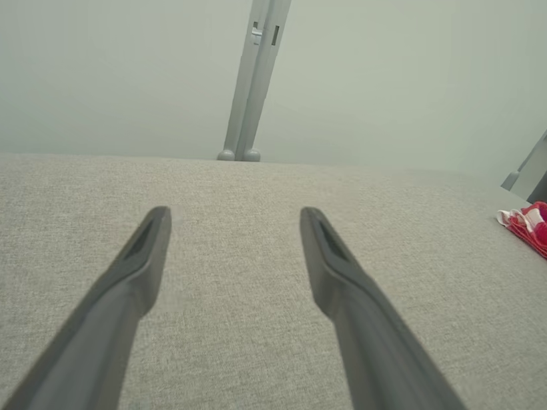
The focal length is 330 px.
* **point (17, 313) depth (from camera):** 0.162 metres
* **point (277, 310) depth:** 0.220 metres
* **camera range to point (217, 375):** 0.173 metres
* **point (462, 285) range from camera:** 0.307 metres
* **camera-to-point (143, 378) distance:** 0.159 metres
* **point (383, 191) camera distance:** 0.433 metres
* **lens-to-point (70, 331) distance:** 0.057 metres
